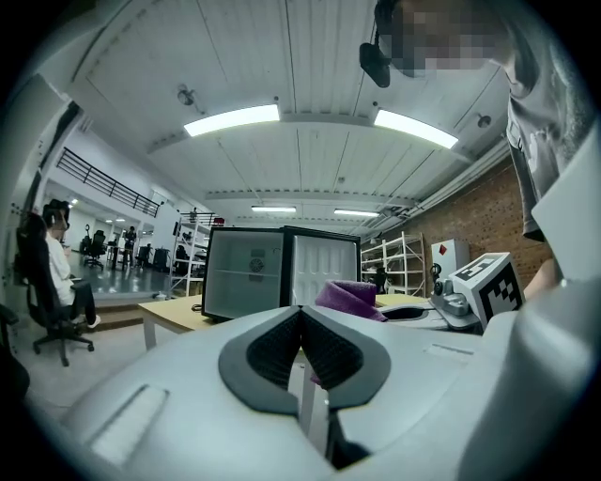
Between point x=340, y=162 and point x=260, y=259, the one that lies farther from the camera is point x=340, y=162.
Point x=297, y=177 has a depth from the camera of 2.7 metres.
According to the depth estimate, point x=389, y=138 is 1.6 metres from the camera.
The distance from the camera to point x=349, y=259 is 0.7 metres.
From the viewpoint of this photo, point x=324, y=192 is 3.2 metres away.
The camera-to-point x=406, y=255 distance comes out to 2.9 metres.
